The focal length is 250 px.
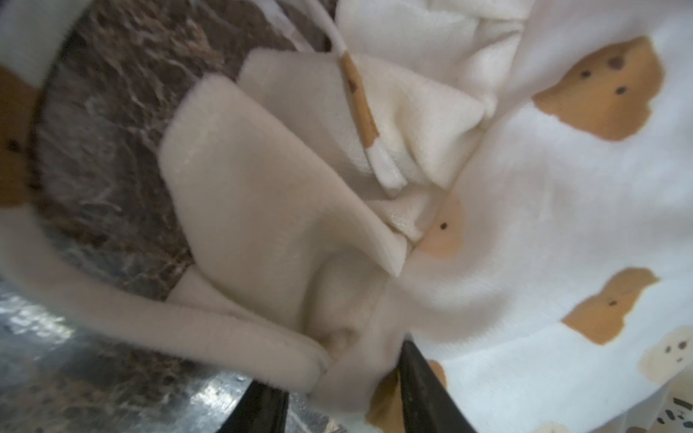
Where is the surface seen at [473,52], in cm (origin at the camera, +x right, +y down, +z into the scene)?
(5.1, -6.2, 10.0)

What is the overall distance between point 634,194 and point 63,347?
0.190 meters

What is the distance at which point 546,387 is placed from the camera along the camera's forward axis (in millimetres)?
110

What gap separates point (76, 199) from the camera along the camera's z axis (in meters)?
0.070

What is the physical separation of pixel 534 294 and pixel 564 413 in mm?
83

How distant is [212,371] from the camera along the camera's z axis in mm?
95

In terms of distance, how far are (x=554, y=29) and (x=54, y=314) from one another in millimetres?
184

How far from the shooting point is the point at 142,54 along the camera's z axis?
7.4 cm

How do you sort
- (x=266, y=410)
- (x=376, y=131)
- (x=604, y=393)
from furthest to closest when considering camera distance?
1. (x=604, y=393)
2. (x=376, y=131)
3. (x=266, y=410)

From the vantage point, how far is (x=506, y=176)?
88mm

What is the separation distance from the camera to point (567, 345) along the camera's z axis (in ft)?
0.343

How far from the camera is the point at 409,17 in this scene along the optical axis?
0.316ft

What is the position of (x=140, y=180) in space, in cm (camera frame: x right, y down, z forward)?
(-6.5, -1.0, 7.7)

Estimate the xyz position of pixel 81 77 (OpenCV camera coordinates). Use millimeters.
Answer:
(-74, -36, 68)

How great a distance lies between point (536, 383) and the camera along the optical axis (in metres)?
0.108

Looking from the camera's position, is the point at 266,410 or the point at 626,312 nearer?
the point at 266,410

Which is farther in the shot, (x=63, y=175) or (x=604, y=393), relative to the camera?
(x=604, y=393)

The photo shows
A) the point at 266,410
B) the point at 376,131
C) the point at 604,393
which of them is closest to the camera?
the point at 266,410

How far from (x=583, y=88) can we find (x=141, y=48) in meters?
0.148

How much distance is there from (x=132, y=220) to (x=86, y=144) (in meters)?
0.023

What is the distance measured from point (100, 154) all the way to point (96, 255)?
0.092ft

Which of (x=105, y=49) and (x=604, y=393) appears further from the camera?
(x=604, y=393)

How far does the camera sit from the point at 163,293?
84 mm
